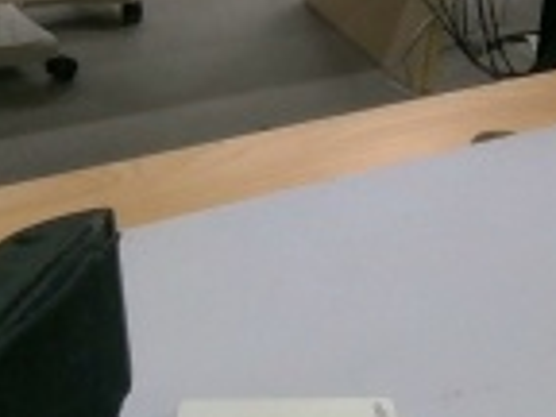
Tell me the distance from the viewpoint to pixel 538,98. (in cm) 62 cm
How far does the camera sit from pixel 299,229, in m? 0.46 m
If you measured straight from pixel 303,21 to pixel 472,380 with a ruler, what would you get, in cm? 194 cm
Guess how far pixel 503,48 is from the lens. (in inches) 75 in
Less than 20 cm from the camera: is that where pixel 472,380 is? No
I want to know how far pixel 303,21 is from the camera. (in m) 2.23 m
